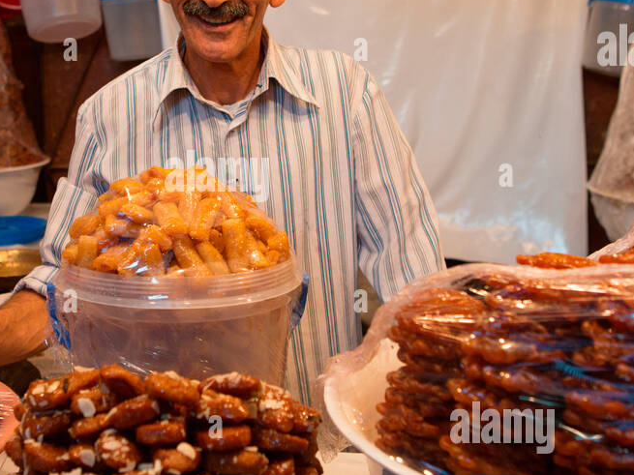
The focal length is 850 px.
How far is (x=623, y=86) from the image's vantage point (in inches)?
125

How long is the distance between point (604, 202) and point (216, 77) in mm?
1874

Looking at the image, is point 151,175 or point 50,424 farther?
point 151,175

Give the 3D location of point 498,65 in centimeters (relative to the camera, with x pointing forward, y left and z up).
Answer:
(348, -71, 69)

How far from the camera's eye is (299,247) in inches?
72.2

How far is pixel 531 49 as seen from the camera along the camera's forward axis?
11.4 ft

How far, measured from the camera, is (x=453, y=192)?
3637 millimetres

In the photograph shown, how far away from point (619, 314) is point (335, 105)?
119cm

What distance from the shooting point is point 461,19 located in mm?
3448

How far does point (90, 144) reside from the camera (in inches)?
72.5

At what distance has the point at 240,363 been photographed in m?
1.11

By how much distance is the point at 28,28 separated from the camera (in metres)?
3.55

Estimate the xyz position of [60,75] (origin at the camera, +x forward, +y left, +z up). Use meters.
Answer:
(4.02, 1.24, 0.79)

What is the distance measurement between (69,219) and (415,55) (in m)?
2.11

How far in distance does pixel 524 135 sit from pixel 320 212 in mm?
1932

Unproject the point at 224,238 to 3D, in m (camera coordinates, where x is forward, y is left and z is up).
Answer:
(1.12, 0.12, 0.00)

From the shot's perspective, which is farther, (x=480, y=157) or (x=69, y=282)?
(x=480, y=157)

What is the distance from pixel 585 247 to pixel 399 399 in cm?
292

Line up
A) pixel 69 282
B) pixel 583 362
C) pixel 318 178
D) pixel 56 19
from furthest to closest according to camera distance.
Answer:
pixel 56 19, pixel 318 178, pixel 69 282, pixel 583 362

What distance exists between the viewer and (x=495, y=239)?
11.9 feet

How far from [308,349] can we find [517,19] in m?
2.07

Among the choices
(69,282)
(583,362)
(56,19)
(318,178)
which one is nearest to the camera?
(583,362)

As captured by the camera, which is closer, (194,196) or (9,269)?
(194,196)
